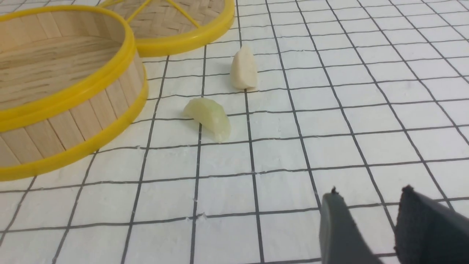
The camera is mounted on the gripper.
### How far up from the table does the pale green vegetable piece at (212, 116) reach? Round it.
0.02 m.

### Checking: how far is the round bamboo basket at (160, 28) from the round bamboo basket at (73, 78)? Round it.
0.14 m.

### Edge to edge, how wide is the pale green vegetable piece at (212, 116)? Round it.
0.03 m.

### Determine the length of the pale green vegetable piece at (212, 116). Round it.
0.05 m.

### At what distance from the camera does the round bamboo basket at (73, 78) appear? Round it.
0.36 m.

